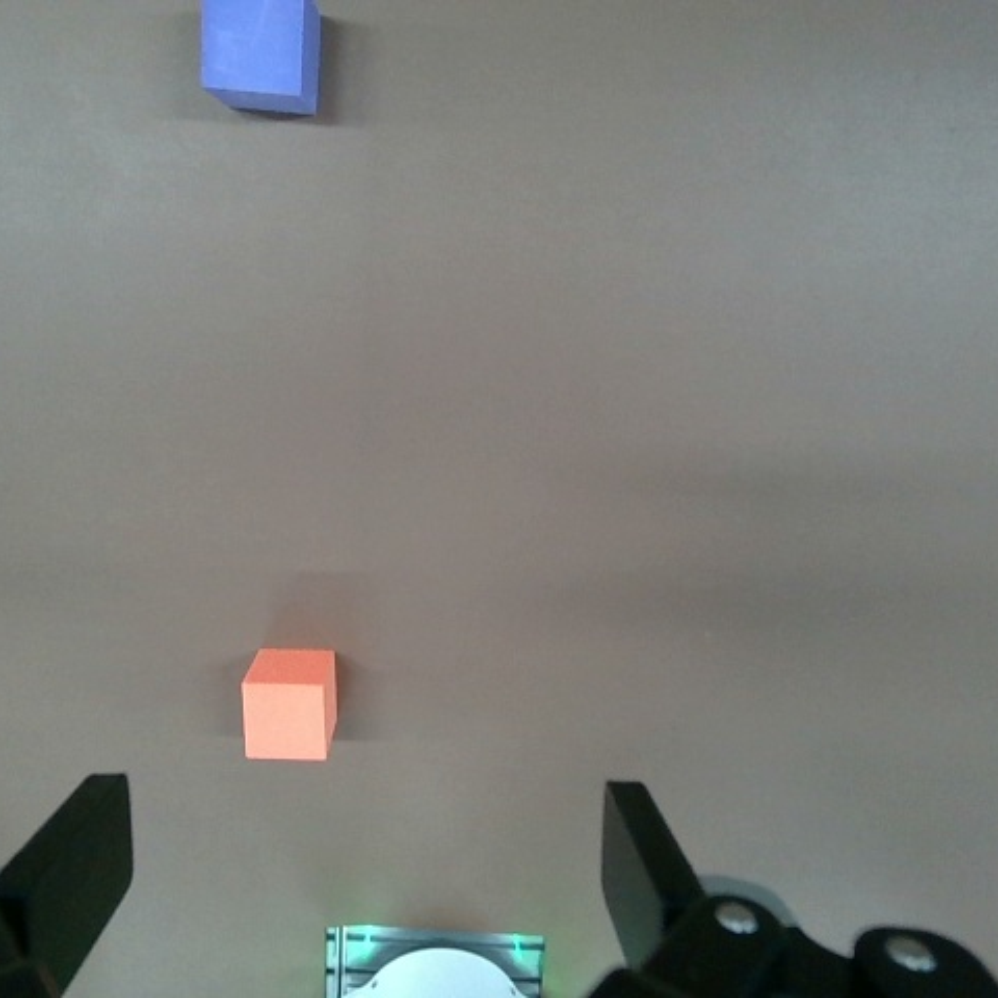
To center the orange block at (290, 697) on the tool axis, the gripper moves 3.4 inches left and 5.1 inches down.
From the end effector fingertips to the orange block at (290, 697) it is 17.2 inches.
